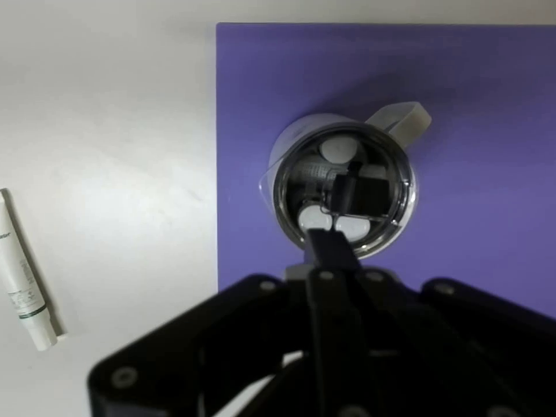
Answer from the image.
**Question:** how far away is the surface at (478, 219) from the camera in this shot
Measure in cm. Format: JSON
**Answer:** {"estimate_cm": 36.7}

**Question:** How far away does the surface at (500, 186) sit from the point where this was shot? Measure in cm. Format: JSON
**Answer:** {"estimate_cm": 36.0}

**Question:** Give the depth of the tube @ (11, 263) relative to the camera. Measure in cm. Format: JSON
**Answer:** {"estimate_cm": 34.4}

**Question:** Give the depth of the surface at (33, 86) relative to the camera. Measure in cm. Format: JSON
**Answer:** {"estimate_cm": 32.1}

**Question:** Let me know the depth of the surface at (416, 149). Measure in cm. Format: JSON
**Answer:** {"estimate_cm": 34.8}

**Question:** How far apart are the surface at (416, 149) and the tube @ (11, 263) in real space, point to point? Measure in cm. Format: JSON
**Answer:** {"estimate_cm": 34.6}

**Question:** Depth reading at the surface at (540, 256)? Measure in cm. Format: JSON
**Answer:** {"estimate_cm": 37.9}

